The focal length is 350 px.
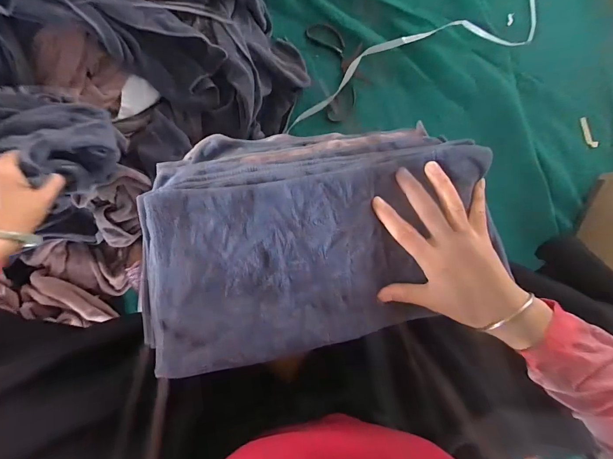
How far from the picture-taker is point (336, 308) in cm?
33.5

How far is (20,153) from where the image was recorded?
380mm

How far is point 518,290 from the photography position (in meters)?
0.332

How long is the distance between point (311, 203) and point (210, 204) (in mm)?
92

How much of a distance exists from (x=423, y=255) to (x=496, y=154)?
60.0 centimetres

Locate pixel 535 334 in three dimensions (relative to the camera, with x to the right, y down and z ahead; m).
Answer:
(0.200, 0.092, 0.318)

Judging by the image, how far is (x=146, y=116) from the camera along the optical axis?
0.570 metres

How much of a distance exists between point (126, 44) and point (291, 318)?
0.465 m

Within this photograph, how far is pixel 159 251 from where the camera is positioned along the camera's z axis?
1.012 feet

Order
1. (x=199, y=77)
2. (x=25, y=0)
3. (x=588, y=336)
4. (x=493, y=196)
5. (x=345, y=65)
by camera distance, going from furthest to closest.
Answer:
1. (x=493, y=196)
2. (x=345, y=65)
3. (x=199, y=77)
4. (x=25, y=0)
5. (x=588, y=336)

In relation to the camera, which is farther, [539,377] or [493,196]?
[493,196]

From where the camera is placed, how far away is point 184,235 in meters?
0.312

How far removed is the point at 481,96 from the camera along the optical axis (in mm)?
769

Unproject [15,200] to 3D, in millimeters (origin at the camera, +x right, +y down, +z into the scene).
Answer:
(-326, -32, 377)

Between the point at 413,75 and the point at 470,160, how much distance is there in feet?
1.545

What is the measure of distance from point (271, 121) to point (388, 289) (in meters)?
0.459

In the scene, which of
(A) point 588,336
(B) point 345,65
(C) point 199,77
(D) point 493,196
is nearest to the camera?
(A) point 588,336

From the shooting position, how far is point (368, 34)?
724 mm

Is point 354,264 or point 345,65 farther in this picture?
point 345,65

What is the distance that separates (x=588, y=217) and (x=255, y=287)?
92.4cm

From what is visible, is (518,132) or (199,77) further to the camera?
(518,132)

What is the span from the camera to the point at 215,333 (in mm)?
313

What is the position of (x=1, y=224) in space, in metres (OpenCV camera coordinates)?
(-0.336, -0.006, 0.371)
